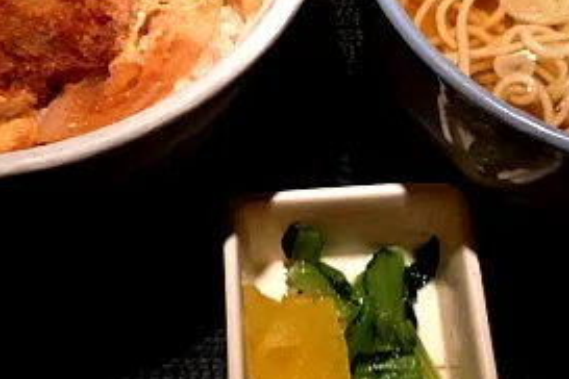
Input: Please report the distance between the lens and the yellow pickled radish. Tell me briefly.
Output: 15 in.
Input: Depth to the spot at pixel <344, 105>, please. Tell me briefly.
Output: That's 17 in.
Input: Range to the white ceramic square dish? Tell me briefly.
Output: It's roughly 16 in from the lens.
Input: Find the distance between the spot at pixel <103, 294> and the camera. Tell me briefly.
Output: About 16 in.
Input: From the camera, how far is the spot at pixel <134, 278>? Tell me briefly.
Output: The camera is 16 in from the spot at pixel <134, 278>.
